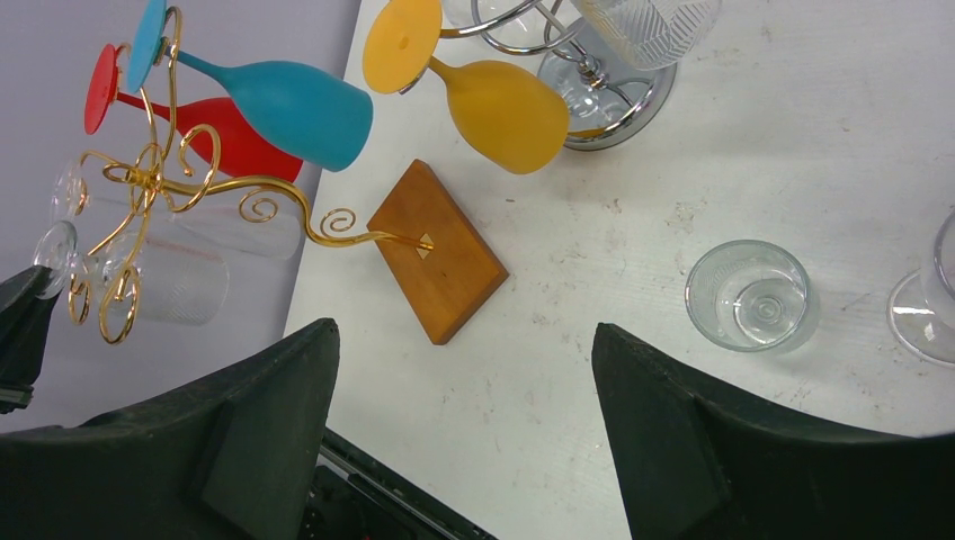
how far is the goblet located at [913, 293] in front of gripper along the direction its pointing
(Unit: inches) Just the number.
4.5
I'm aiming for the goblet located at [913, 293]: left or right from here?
right
